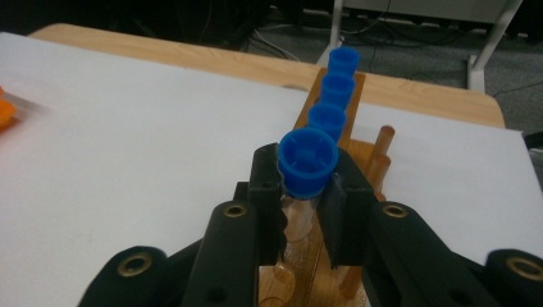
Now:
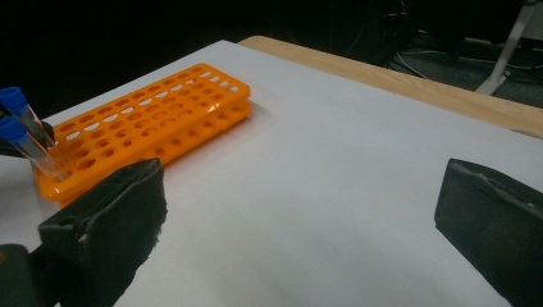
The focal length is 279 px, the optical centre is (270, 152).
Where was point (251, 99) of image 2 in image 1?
[25, 97]
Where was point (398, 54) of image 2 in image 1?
[256, 30]
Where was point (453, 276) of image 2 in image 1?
[200, 227]
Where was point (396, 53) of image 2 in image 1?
[253, 29]
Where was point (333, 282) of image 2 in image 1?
[83, 270]
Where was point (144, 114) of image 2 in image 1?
out of view
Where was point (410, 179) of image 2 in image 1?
[181, 148]
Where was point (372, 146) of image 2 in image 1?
[152, 124]
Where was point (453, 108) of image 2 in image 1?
[243, 73]
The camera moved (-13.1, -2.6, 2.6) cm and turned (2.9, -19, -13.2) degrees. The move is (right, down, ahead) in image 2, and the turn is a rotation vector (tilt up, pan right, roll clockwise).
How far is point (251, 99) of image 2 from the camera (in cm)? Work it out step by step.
Same point in image 1: (25, 97)
Lens distortion: small
Without the rotation = (25, 97) rotated by (-2.9, 19, 13.2) degrees = (169, 86)
Parallax in x = 169 - 251 = -82 px
Pixels from centre = 169 - 270 = -101 px
Depth = (focal length · move right - pixels from centre · move ahead) / parallax = (279 · (-13.1) - (-101) · 2.6) / (-82) = (-3654.9 - (-262.6)) / (-82) = -3392.3 / (-82) = 41.4 cm
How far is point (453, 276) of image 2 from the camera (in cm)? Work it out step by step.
Same point in image 1: (200, 227)
Lens distortion: small
Without the rotation = (200, 227) rotated by (-2.9, 19, 13.2) degrees = (276, 232)
Parallax in x = 276 - 453 = -177 px
Pixels from centre = 276 - 270 = 6 px
Depth = (focal length · move right - pixels from centre · move ahead) / parallax = (279 · (-13.1) - 6 · 2.6) / (-177) = (-3654.9 - 15.6) / (-177) = -3670.5 / (-177) = 20.7 cm
